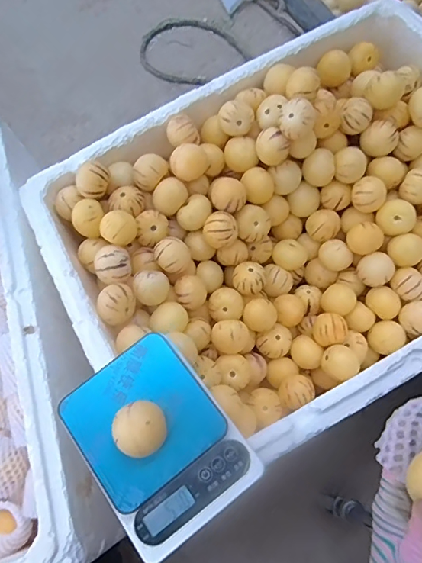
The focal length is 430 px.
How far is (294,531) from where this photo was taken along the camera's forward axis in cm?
68.7

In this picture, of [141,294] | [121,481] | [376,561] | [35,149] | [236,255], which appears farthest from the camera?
[35,149]

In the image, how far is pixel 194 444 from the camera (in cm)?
39.3

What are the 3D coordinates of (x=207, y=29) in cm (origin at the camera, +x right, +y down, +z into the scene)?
(-1.0, -63.8, 110.6)

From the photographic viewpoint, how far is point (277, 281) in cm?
60.5

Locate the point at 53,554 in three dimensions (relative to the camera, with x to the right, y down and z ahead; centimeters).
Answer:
(-14.7, 25.5, 40.3)

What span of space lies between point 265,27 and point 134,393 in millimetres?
1042

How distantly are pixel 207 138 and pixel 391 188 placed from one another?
0.266 metres

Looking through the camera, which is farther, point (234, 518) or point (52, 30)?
point (52, 30)

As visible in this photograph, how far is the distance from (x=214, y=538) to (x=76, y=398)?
0.403 m

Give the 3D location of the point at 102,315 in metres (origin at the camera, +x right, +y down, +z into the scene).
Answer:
(-0.125, 0.039, 0.500)

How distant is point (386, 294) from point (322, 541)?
40.2cm

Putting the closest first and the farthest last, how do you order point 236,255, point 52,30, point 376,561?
point 376,561 < point 236,255 < point 52,30

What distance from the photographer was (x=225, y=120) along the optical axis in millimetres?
567

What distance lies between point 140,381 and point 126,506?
0.109 meters

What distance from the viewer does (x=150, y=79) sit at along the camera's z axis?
3.471ft

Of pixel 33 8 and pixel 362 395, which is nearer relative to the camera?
pixel 362 395

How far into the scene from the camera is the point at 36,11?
1.241 m

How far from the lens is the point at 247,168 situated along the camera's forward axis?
0.591m

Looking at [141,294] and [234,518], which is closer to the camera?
[141,294]

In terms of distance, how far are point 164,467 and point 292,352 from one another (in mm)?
261

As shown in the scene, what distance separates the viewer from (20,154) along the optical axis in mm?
637

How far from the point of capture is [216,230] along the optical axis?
54.0cm
